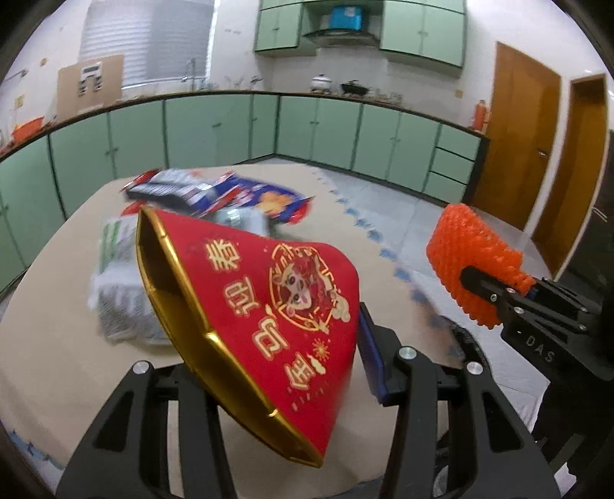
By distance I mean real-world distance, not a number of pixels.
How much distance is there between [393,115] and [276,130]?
1.296m

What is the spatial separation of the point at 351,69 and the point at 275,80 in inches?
42.83

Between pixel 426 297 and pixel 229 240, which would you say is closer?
pixel 229 240

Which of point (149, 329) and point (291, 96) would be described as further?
point (291, 96)

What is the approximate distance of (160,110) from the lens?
46.08 inches

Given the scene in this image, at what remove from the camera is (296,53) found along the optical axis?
2.103m

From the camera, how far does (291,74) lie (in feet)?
7.961

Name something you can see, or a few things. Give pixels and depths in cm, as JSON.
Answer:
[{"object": "red paper cup", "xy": [260, 299], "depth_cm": 6.3}]

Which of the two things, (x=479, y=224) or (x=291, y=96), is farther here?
(x=291, y=96)

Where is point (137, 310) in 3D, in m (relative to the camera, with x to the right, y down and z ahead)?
(-0.136, 0.046, 0.146)

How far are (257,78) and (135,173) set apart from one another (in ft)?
6.647

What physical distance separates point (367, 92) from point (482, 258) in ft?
7.959

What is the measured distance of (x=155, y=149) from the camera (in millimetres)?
1298

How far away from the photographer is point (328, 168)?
7.626ft

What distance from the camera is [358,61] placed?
1980 mm

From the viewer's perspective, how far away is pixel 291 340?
0.212ft

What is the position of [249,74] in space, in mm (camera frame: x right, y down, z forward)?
(-728, -2154, 2186)

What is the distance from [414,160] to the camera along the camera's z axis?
1839 millimetres
